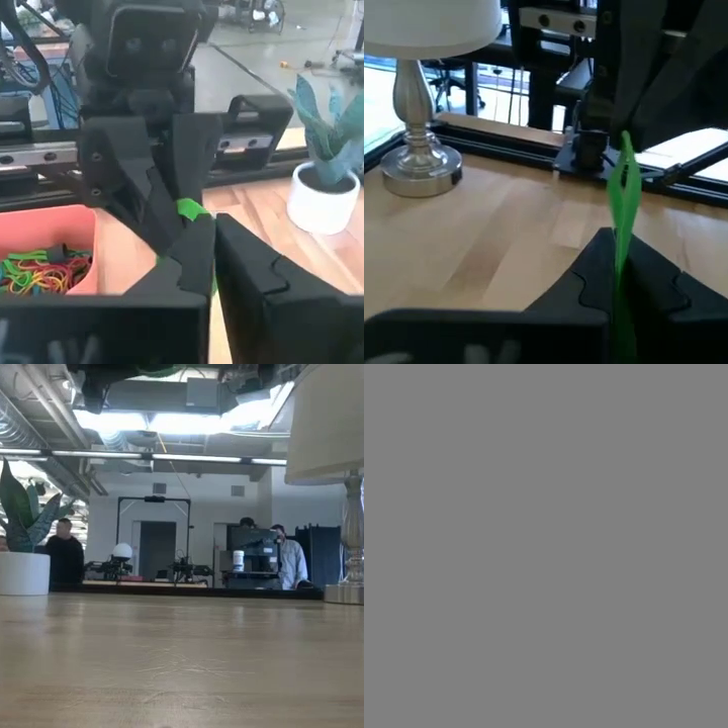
Along the camera's viewing axis, the spot at pixel <658, 171> is 61.6 cm out.
Along the camera's viewing axis, the spot at pixel <466, 256> is 44.1 cm out.
Along the camera's viewing axis, the spot at pixel <727, 58> is 12.6 cm out.
Along the camera's viewing axis, the spot at pixel <430, 224> is 48.8 cm out.
